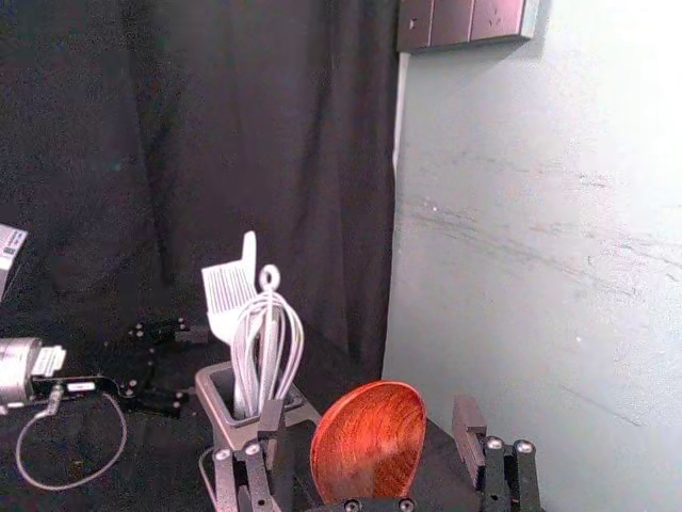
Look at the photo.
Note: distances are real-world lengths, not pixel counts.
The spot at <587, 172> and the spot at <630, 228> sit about 9.8 cm from each other.
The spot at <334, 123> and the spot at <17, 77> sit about 51.8 cm from each other.
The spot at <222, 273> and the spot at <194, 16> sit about 60.5 cm from each other.
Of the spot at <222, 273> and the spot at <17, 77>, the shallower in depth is the spot at <222, 273>.
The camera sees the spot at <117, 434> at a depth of 45.8 cm.
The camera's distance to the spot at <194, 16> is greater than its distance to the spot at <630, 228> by 12.8 cm.
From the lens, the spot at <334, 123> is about 84.8 cm away.
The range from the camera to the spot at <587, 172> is 59.8 cm.
